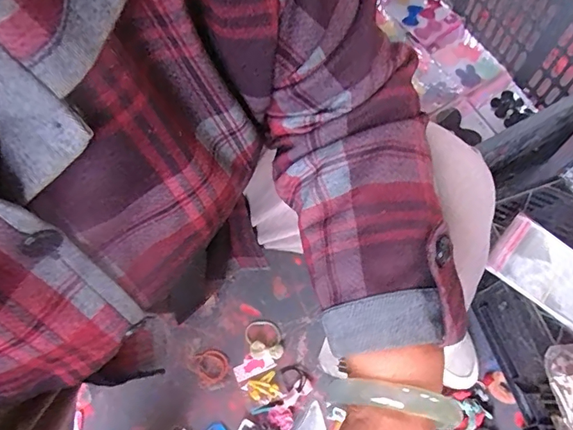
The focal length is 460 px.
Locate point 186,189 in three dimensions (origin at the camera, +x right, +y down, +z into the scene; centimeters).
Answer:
(-5.7, -1.4, 26.8)

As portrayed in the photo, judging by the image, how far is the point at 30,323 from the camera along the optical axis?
9.13 inches

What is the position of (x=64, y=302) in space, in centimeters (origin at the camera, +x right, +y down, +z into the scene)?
(-11.5, 4.5, 24.6)

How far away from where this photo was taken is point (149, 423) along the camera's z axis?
744mm

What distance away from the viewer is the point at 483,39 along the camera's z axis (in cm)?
90.7

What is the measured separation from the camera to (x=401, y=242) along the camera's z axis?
0.269 meters

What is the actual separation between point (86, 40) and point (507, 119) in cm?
82.7

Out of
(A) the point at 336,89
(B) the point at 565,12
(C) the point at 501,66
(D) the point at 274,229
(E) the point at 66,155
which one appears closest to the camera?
(E) the point at 66,155

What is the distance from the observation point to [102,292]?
262mm

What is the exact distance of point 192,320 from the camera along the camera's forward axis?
795mm

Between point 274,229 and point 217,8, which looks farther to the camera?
point 274,229

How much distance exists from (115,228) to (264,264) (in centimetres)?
22.9

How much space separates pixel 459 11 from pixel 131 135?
0.913 meters

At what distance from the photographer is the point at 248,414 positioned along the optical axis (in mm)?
733

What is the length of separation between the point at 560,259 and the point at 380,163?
1.642ft

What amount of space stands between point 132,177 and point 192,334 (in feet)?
1.973

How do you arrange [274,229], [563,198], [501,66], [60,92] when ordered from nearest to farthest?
[60,92]
[274,229]
[563,198]
[501,66]

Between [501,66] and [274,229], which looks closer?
[274,229]

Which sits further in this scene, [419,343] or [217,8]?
[419,343]

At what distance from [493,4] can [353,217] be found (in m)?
0.772

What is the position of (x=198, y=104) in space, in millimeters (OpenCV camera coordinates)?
(-48, -61, 260)

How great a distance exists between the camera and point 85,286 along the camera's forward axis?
255mm

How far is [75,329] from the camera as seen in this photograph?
253 millimetres
